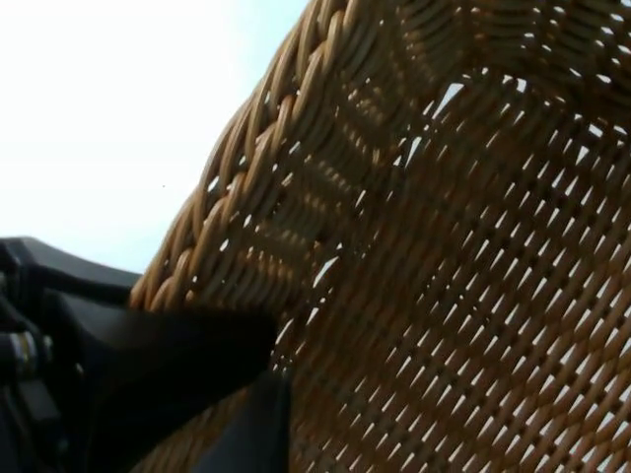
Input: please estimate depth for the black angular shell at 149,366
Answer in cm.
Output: The depth is 14.1 cm.
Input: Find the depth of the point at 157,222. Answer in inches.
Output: The camera is 16.2 in from the point at 157,222.
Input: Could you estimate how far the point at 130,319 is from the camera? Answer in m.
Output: I'd say 0.143 m.
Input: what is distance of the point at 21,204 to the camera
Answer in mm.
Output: Roughly 443 mm.
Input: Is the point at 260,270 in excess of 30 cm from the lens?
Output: no
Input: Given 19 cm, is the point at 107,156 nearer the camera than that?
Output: no
